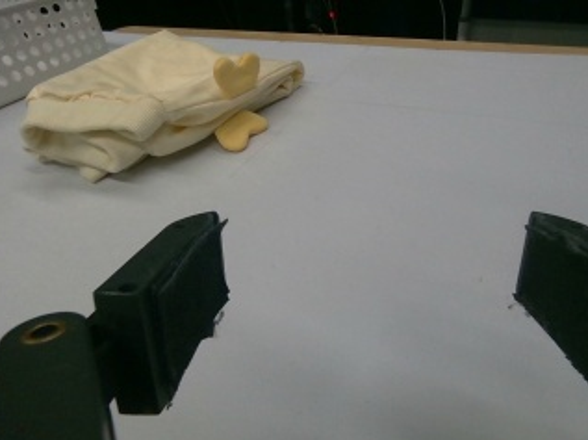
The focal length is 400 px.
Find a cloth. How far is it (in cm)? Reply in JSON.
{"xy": [127, 108], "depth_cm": 26.1}
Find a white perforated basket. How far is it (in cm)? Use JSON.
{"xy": [19, 41], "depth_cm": 40.8}
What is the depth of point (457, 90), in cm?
35.1
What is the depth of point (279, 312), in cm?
18.3
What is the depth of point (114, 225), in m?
0.242
